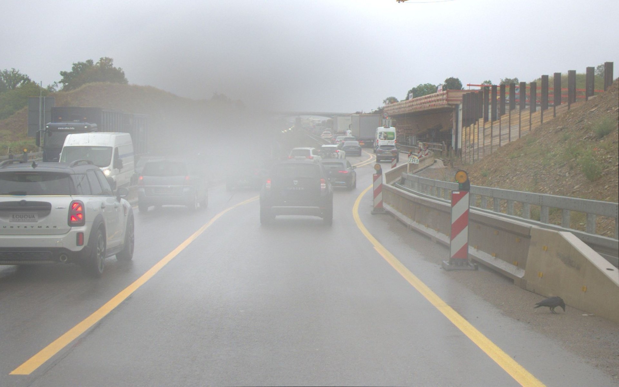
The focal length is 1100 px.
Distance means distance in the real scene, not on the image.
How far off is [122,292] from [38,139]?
2182 mm

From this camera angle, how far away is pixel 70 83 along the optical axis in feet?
45.8

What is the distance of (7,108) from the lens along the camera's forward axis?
1393 centimetres

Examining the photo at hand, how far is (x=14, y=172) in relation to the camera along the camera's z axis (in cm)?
1396

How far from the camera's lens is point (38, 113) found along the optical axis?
1390 cm

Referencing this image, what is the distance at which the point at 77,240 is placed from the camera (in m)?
13.8

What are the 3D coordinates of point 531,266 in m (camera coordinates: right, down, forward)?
(3.01, 1.03, 14.85)

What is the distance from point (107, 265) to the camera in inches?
553

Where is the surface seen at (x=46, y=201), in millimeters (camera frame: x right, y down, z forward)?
(-3311, 143, 14028)

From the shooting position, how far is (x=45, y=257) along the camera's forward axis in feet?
45.8

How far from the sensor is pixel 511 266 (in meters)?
16.5

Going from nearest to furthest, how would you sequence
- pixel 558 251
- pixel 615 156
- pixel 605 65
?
1. pixel 558 251
2. pixel 605 65
3. pixel 615 156

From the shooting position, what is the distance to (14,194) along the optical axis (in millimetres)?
13897

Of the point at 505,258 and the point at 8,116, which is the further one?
the point at 505,258

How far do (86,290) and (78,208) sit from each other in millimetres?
1032

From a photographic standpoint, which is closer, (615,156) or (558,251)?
(558,251)

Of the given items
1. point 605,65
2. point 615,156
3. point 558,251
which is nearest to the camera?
point 558,251

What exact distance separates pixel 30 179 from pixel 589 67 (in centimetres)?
811

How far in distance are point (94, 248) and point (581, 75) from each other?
7488 mm

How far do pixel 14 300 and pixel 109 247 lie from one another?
134cm

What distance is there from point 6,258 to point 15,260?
12 centimetres

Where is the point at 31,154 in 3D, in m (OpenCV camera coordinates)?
(-3.51, -0.44, 14.07)

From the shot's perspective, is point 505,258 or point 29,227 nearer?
point 29,227
